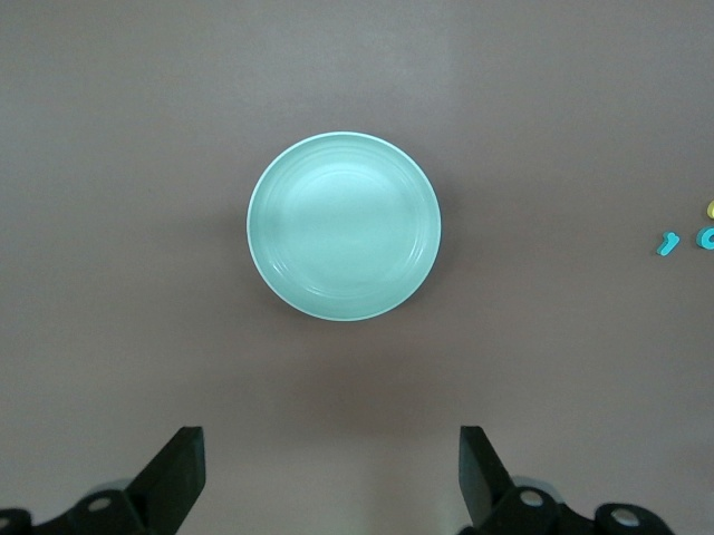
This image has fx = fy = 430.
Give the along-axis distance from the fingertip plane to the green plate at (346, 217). 0.30 metres.
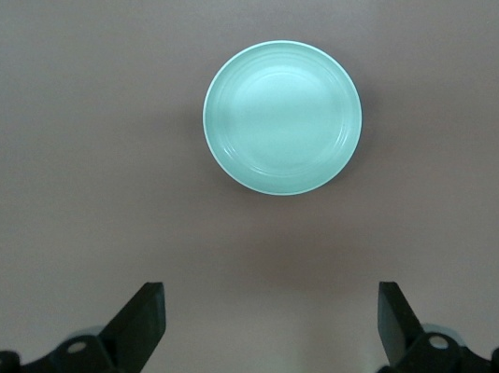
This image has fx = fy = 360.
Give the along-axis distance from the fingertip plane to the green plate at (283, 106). 0.31 metres.
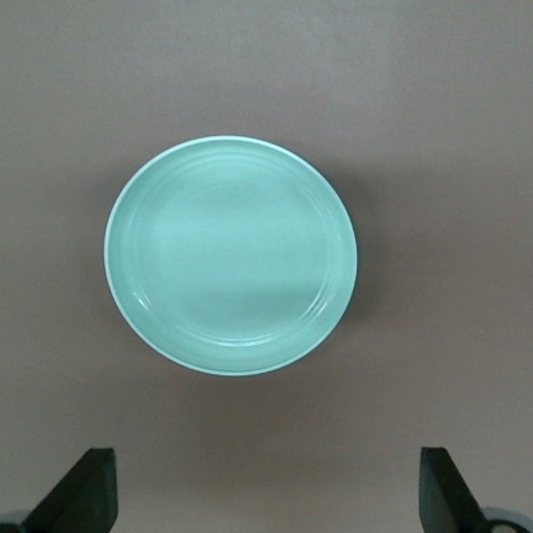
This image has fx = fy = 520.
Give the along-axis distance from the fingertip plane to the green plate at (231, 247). 0.27 metres.
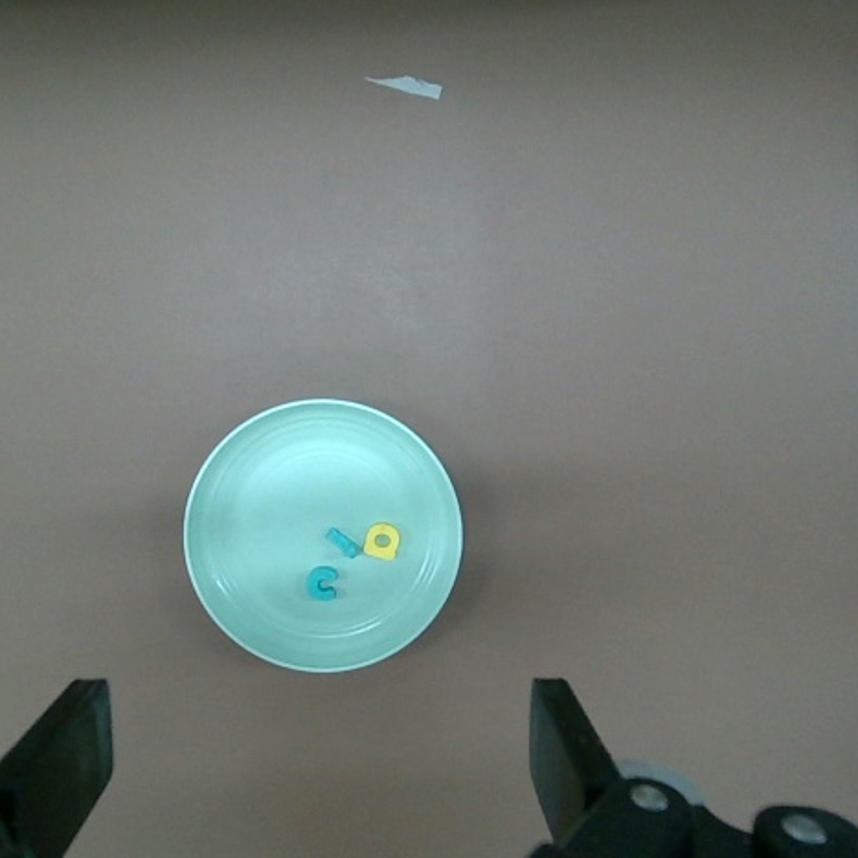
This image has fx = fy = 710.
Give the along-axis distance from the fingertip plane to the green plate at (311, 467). 0.36 metres.
